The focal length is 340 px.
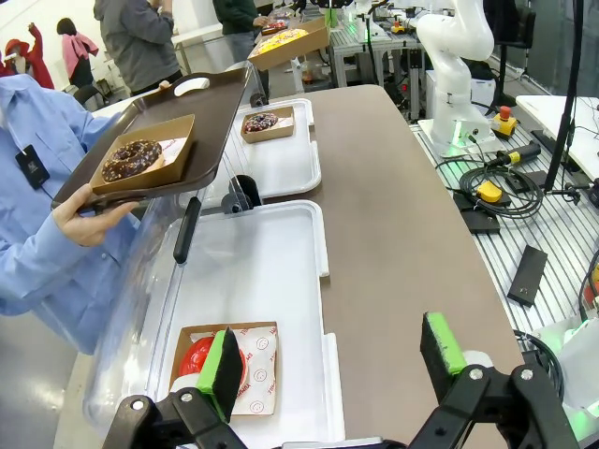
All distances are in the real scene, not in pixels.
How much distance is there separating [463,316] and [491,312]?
1.75 inches

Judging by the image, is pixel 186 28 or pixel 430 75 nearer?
pixel 430 75

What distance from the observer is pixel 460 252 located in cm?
50.8

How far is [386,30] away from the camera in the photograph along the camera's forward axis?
218.0cm

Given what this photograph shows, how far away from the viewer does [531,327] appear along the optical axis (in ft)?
1.690

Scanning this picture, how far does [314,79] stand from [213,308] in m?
2.458

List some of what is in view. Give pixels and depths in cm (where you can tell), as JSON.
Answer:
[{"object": "person", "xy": [27, 215], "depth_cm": 42.9}, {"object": "brown tray", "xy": [211, 111]}, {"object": "white tray", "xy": [281, 282], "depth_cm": 52.3}, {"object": "red donut", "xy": [197, 360]}, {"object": "sprinkled chocolate donut", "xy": [259, 123], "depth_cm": 86.0}]

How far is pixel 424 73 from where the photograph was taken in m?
2.190

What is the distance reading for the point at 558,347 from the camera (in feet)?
1.491

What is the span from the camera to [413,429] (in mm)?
334

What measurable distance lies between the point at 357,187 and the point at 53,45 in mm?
4761

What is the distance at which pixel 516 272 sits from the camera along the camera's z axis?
59.6 centimetres

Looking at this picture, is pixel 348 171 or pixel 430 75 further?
pixel 430 75

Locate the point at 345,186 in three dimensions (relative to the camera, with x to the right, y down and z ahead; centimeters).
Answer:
(9.5, -8.5, 67.3)

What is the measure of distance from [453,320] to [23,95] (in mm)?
820

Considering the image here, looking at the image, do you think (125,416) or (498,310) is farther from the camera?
(498,310)

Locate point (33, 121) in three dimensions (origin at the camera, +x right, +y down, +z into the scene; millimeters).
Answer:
(-491, -200, 467)

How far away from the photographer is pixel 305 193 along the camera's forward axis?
0.678 m
